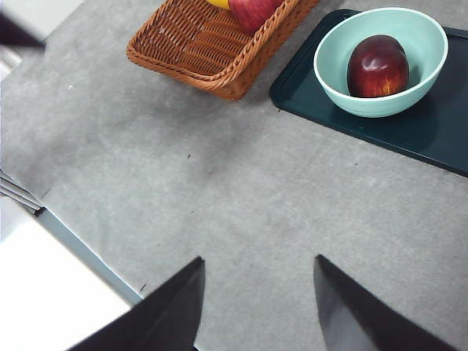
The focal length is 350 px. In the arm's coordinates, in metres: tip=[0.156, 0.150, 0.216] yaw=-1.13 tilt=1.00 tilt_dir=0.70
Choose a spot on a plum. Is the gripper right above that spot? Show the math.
Plum: pixel (377, 66)
Going straight down, the gripper lands at: (347, 350)
Offset right in the image ~ 0.067 m
Offset up in the image ~ 0.227 m
Image right, in the arm's axes = (cos(yaw), sin(yaw)) = (cos(-1.13), sin(-1.13)) = (0.427, -0.904)
Image up, in the arm's axes = (-sin(yaw), cos(yaw)) = (0.904, 0.427)
Move = offset right * image right + offset up * image up = 0.067 * (0.427, -0.904) + 0.227 * (0.904, 0.427) = (0.234, 0.036) m
New position = tip + move = (0.156, 0.150) + (0.234, 0.036) = (0.390, 0.186) m
Length of the move = sqrt(0.234**2 + 0.036**2) = 0.237 m
Lined up (within 0.02 m)? 0.237 >= 0.02, so no
